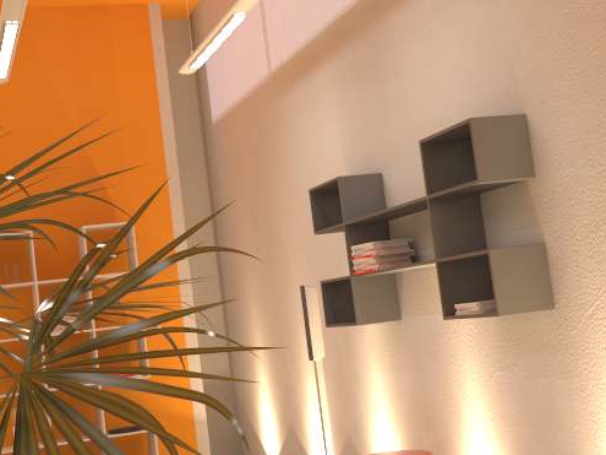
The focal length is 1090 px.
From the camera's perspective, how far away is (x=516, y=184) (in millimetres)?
4549

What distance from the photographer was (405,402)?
230 inches

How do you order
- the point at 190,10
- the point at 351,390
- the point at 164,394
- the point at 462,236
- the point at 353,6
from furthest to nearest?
the point at 190,10
the point at 351,390
the point at 353,6
the point at 462,236
the point at 164,394

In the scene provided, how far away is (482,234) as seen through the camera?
4830mm

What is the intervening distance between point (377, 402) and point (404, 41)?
208cm

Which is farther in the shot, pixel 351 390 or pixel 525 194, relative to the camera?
pixel 351 390

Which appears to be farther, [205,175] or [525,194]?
[205,175]

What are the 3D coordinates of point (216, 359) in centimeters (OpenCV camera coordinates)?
(-75, 114, 935)

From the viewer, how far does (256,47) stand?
7.73 meters

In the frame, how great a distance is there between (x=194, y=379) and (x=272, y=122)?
94.4 inches

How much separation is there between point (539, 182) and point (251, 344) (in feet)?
14.9

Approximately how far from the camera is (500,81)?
4585 mm

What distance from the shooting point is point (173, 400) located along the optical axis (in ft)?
28.5

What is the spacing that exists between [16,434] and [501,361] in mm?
2816

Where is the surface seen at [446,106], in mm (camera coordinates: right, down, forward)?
(665, -564, 5067)

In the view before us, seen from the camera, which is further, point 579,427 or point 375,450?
point 375,450

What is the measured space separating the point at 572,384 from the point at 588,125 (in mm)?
1020

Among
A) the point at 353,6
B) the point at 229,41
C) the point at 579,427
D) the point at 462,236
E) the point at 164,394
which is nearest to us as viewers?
the point at 164,394

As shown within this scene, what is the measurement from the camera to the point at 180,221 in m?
8.87

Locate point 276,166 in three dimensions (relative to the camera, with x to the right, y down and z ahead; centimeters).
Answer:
(-19, -43, 756)

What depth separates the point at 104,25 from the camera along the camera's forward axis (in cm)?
885

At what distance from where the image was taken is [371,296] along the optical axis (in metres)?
5.74

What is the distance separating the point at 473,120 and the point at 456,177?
1.71 feet
